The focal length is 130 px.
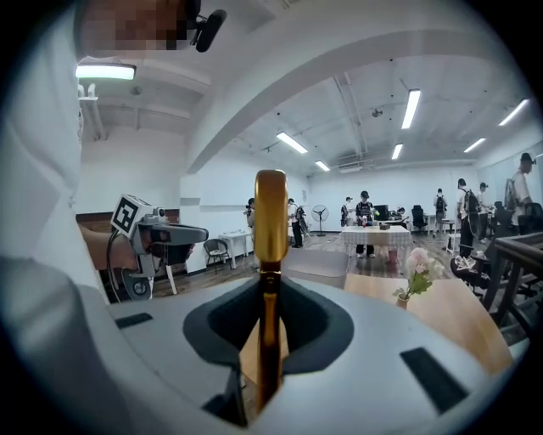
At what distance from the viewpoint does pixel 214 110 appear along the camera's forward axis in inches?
52.24

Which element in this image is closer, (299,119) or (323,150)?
(299,119)

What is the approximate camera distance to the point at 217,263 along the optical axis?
9.802ft

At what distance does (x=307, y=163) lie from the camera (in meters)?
5.415

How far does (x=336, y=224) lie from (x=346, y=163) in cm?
284.1

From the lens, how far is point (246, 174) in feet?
11.901

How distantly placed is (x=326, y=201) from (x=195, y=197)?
5.627 meters

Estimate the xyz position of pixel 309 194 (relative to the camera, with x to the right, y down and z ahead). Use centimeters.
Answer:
(203.8, -113.2, 653.8)

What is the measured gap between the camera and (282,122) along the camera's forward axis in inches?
106.85

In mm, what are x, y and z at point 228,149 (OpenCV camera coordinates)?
(-1143, -1783, 3158)

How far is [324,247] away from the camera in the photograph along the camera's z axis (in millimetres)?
3883

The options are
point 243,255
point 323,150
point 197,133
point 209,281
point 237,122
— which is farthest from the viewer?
point 323,150

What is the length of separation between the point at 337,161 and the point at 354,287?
6.033 metres

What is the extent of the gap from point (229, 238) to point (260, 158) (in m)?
2.776

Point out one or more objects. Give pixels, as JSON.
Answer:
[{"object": "hanger", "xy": [271, 245]}]

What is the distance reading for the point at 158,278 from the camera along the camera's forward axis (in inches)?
74.90

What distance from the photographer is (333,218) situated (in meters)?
5.790

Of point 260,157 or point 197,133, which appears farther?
point 260,157
